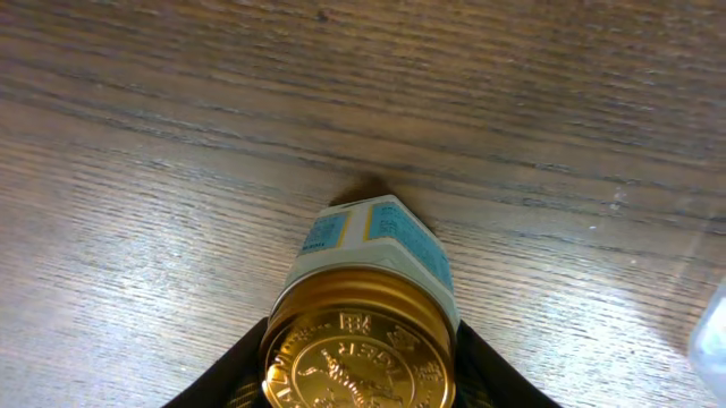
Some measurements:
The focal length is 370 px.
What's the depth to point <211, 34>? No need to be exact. 10 centimeters
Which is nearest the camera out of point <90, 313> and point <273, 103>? Point <273, 103>
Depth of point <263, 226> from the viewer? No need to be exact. 12 centimeters
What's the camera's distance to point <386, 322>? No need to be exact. 7 centimeters
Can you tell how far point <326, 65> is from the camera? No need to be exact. 10 centimeters
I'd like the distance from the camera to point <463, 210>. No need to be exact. 11 centimeters
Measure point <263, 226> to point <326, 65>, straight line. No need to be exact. 5 centimeters
